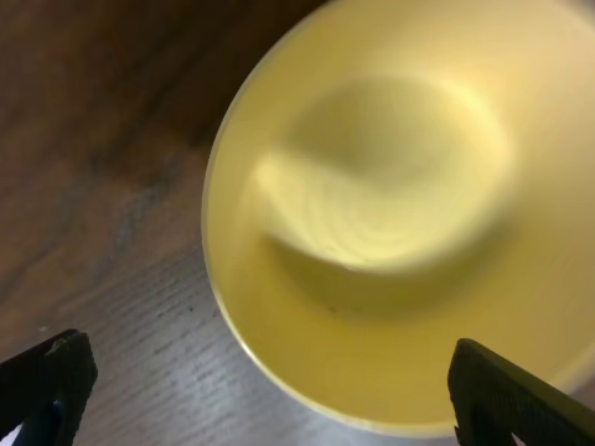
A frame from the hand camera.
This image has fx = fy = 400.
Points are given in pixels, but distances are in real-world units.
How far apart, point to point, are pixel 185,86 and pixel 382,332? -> roughly 111 mm
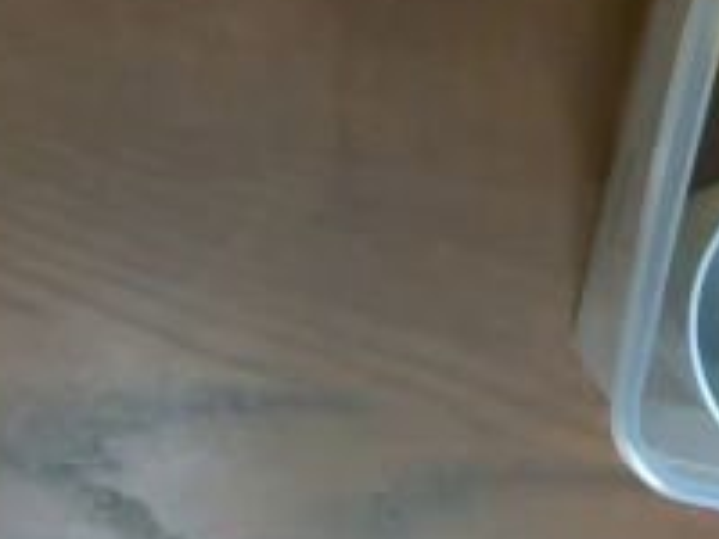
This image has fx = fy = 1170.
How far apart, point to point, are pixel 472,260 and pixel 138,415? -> roughly 105 mm
